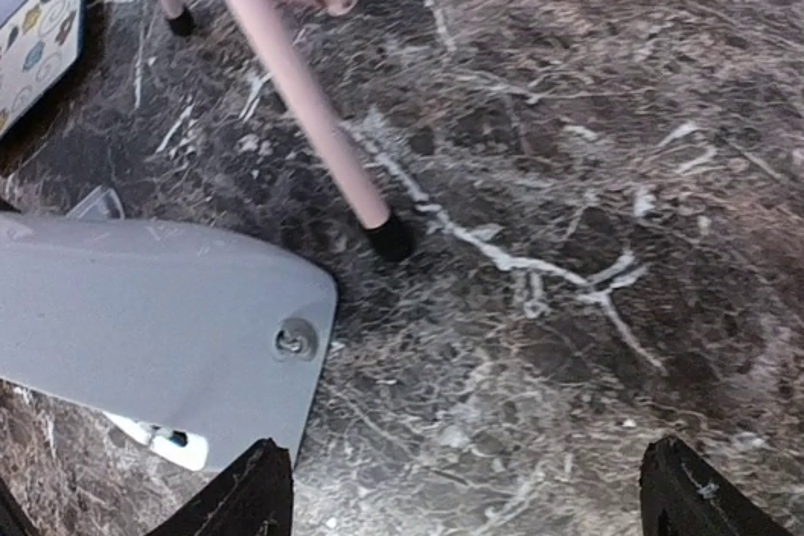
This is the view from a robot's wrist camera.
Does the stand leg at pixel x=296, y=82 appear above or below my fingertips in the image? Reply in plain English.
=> In the image, the stand leg at pixel x=296, y=82 is above the fingertips.
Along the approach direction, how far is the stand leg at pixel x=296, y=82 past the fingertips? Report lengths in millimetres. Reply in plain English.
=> Projected onto the approach axis, the distance from the fingertips to the stand leg at pixel x=296, y=82 comes to 113 millimeters.
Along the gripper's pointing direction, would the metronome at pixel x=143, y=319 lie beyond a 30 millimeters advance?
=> yes
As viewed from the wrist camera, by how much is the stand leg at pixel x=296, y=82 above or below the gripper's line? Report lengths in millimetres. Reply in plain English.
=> In the wrist view, the vertical jog that puts the tool tip in line with the stand leg at pixel x=296, y=82 is 51 millimeters up.
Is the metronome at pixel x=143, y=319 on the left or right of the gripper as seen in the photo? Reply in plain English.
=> Relative to the gripper, the metronome at pixel x=143, y=319 is on the left.
